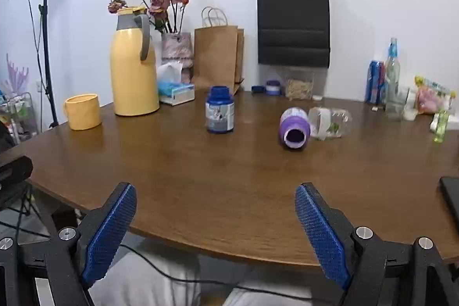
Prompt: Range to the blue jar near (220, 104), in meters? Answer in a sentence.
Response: Along the camera's viewing axis, the blue jar near (220, 104) is 0.513 meters out.

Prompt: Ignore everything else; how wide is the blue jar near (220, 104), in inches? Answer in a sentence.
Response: The blue jar near (220, 104) is approximately 2.5 inches in width.

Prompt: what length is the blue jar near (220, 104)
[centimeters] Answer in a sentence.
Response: At its longest, the blue jar near (220, 104) measures roughly 10.3 centimeters.

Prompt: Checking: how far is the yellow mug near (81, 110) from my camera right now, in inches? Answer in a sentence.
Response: The yellow mug near (81, 110) is at a depth of 21.4 inches.

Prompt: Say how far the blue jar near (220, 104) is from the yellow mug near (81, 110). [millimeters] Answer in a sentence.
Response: A string stretched from the blue jar near (220, 104) to the yellow mug near (81, 110) would measure 353 millimeters.

